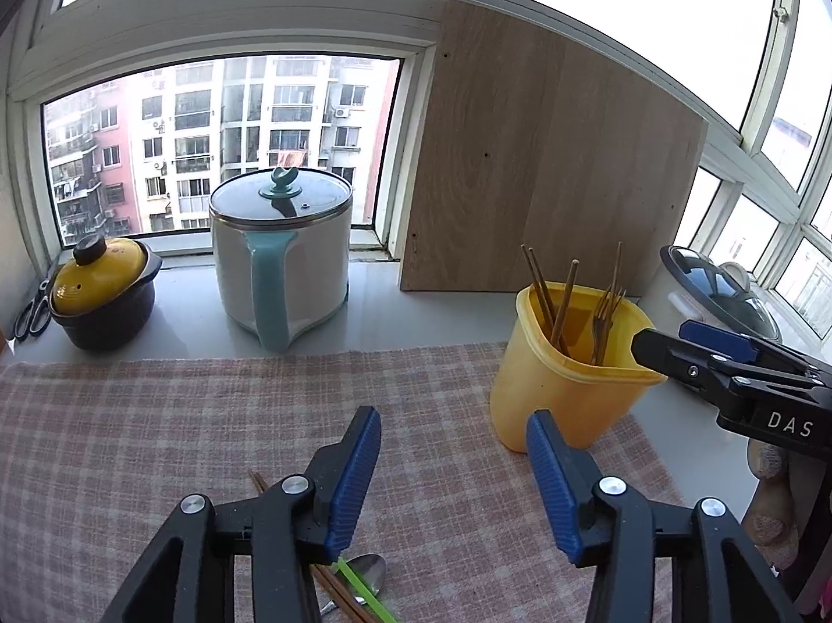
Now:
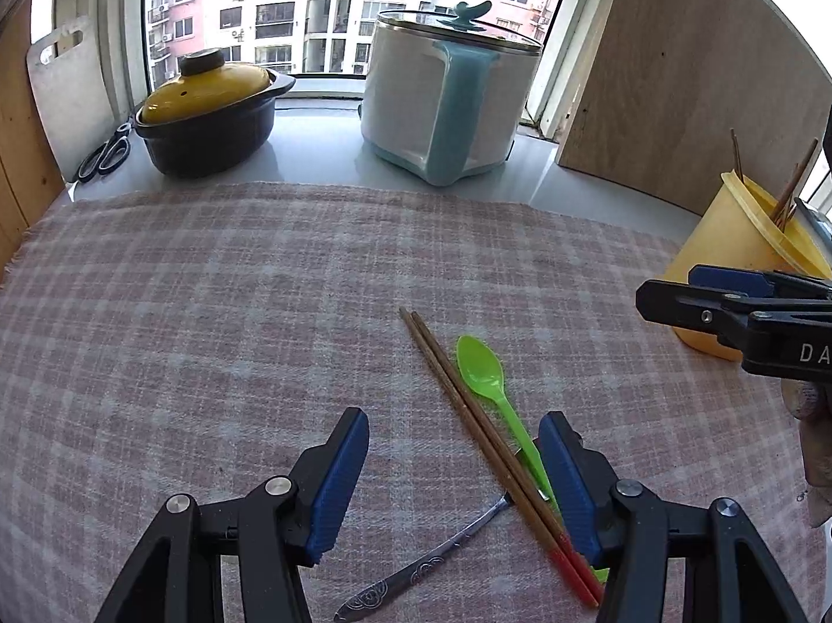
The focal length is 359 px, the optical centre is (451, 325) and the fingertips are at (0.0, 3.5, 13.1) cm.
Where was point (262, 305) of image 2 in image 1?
[160, 472]
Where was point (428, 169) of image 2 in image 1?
[263, 343]
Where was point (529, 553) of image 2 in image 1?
out of view
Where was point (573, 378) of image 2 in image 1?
[386, 508]
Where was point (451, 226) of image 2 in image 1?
[288, 388]
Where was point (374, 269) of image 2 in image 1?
[231, 438]
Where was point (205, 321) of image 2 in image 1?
[126, 485]
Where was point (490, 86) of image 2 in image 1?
[294, 263]
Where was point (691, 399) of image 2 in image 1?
[517, 503]
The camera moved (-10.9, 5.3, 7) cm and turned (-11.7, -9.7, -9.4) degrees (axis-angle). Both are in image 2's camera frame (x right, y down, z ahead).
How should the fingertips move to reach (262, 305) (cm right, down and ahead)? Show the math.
In image 1: (160, 472)
Lens distortion: too large to triangulate
Estimated depth: about 21.2 cm
Right of the camera: about -12.4 cm
Down from the camera: about -1.3 cm
Offset = (right, down, depth) - fingertips = (-12.4, -1.3, 21.2) - (0.0, 3.5, 13.1) = (-12.4, -4.8, 8.1) cm
Between the fingers? no
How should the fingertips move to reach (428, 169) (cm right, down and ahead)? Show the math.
In image 1: (263, 343)
Lens distortion: too large to triangulate
Estimated depth: about 28.1 cm
Right of the camera: about -1.9 cm
Down from the camera: about -13.1 cm
Offset = (right, down, depth) - fingertips = (-1.9, -13.1, 28.1) - (0.0, 3.5, 13.1) = (-1.9, -16.6, 15.0) cm
Between the fingers? no
